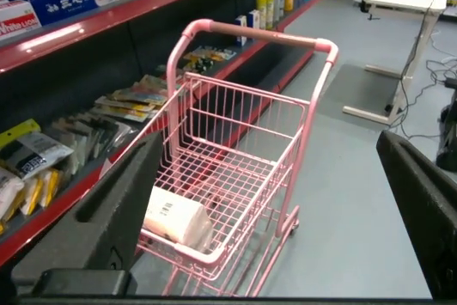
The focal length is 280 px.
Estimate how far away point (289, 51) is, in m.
2.148
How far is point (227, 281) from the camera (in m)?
1.116
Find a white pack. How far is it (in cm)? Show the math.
Position in the image: (177, 221)
Edge pixels: (172, 240), (188, 198)
Size in the image = √((188 - 172)² + (240 - 198)²) = 45 px
Actual size ≈ 7.5 cm
Distance from the camera = focal length · actual size / size in the image = 280 · 7.5 / 45 = 46.7 cm
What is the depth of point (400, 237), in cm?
124.8
